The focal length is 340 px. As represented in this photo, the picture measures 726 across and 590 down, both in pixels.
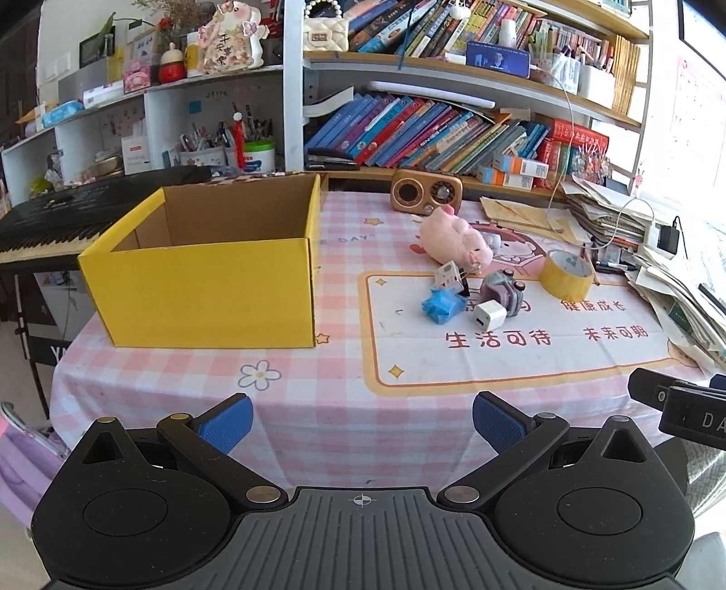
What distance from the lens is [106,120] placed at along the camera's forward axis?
31.59 inches

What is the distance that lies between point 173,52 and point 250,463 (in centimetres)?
91.1

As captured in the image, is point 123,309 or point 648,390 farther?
point 123,309

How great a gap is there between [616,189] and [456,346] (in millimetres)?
843

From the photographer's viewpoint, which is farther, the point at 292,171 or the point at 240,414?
the point at 292,171

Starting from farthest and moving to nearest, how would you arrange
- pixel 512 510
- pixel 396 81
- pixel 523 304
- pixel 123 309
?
pixel 396 81
pixel 523 304
pixel 123 309
pixel 512 510

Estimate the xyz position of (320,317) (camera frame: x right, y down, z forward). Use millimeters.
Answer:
(-48, 4, 373)

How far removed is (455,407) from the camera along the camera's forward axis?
28.3cm

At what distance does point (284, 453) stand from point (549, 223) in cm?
69.8

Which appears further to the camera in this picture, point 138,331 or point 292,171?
point 292,171

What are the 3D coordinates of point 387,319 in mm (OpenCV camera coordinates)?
(26, 6, 377)

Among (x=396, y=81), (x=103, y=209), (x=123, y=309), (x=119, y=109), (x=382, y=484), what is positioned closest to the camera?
(x=123, y=309)

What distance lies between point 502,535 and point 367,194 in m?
0.751

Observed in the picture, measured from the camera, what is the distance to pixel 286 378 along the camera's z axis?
30.1 centimetres

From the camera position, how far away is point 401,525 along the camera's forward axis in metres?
0.052

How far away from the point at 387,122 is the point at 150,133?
632mm

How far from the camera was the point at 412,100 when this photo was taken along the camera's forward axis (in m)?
0.698

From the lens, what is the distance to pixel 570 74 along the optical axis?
545mm

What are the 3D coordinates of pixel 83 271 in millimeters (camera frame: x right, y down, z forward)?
(-277, -42, 247)

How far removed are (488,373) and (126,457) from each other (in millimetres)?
313

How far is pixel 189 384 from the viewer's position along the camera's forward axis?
0.284 m

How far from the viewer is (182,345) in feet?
1.036

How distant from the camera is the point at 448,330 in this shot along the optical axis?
1.202ft
